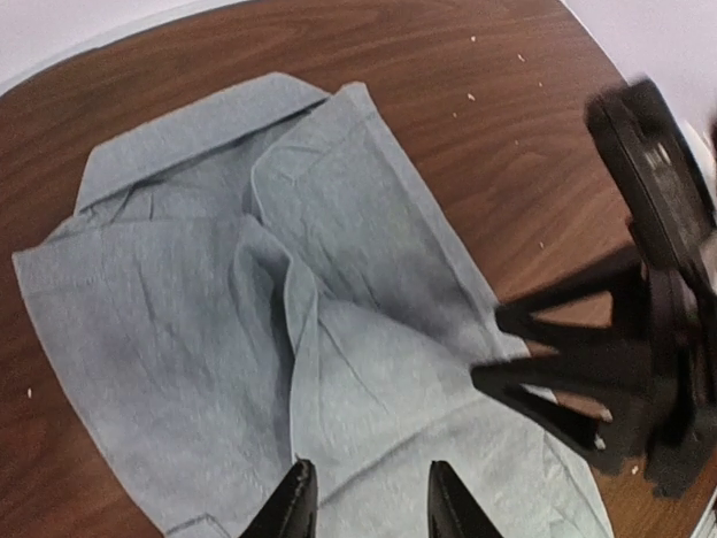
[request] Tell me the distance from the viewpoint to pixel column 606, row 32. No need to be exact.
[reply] ~43 cm
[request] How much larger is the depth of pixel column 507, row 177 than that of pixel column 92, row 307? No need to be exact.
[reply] ~12 cm
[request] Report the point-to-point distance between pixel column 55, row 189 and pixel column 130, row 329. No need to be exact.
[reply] ~11 cm
